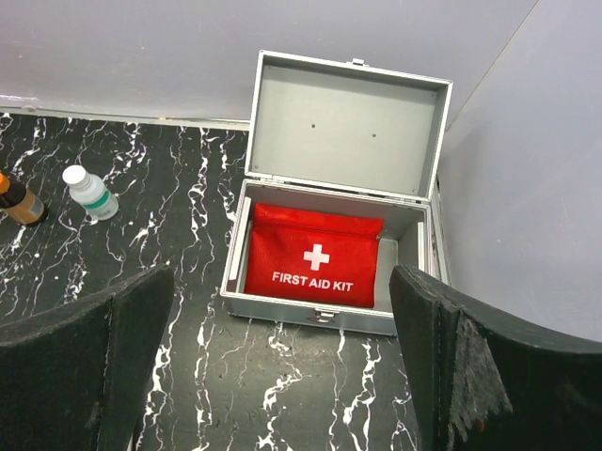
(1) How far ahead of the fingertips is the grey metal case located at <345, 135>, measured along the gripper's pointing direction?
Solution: 34.5 centimetres
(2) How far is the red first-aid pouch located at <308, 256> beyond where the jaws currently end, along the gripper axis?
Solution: 22.3 centimetres
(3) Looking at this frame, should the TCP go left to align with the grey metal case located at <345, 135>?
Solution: no
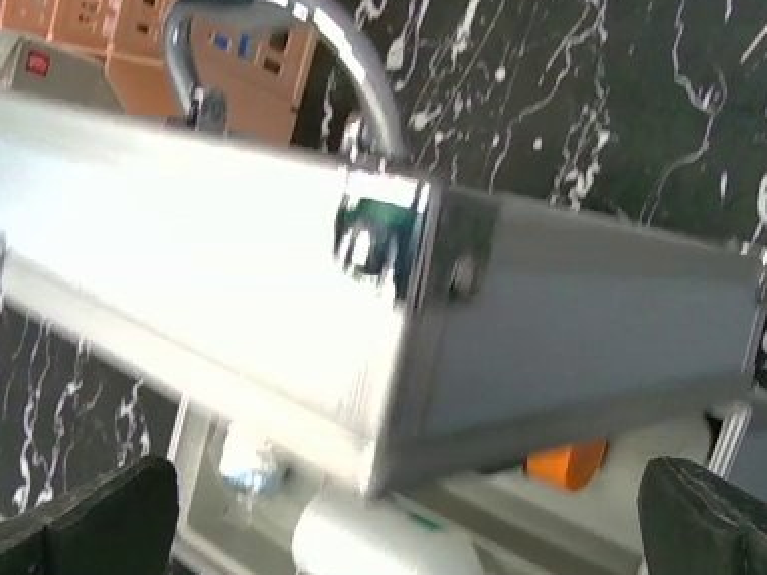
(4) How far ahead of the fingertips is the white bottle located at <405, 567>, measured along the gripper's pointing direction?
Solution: 5.4 centimetres
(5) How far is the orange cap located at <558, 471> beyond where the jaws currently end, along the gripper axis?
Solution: 6.9 centimetres
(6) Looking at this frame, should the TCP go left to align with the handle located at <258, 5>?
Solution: yes
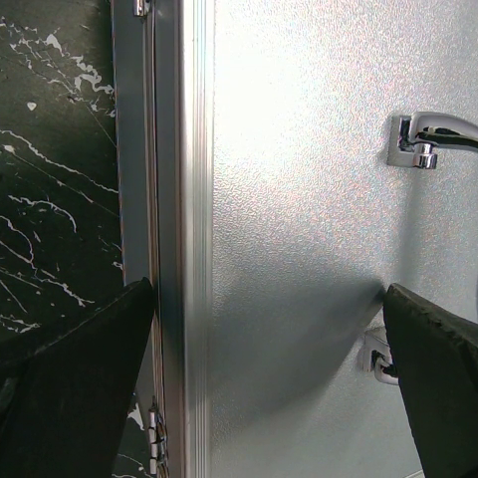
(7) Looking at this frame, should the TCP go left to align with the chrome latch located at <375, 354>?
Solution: no
